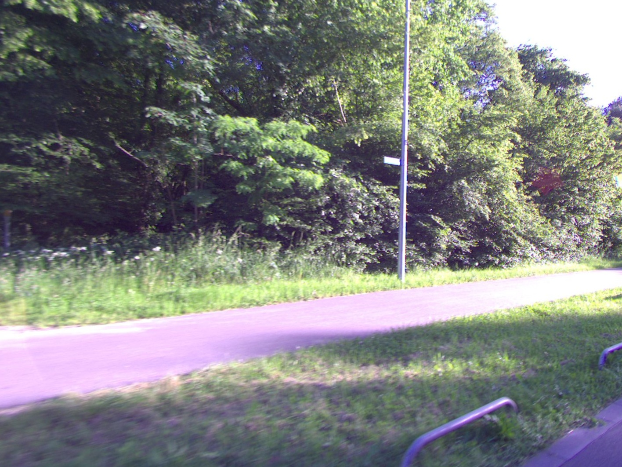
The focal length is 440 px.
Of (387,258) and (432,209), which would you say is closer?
(387,258)

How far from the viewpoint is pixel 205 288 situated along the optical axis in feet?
27.4

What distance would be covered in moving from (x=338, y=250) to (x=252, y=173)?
324 cm

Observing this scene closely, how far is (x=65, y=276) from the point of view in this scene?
30.1ft

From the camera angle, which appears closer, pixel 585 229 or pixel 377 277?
pixel 377 277

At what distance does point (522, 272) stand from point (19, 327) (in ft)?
44.8

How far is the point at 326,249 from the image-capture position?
11803mm

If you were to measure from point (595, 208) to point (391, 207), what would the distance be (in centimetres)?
1357

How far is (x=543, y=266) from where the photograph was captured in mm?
16101

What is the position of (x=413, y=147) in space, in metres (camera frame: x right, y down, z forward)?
(3.23, -2.60, 13.54)

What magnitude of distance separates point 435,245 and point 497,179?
3.10m

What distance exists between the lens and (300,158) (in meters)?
11.5

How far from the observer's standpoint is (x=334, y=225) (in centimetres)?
1250

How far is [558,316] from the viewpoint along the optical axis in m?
7.63

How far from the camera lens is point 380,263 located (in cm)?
1280

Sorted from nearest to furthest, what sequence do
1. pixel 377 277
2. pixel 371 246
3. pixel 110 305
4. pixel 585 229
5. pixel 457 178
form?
pixel 110 305 < pixel 377 277 < pixel 371 246 < pixel 457 178 < pixel 585 229

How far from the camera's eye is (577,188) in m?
21.1

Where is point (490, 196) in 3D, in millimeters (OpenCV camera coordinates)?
(6080, -1193, 14369)

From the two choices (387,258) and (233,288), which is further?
(387,258)

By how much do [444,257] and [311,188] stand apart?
562cm

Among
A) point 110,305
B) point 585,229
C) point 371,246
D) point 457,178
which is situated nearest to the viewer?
point 110,305

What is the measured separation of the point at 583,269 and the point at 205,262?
15311mm

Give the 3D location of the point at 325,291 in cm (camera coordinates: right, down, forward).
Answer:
(32, 121, 945)
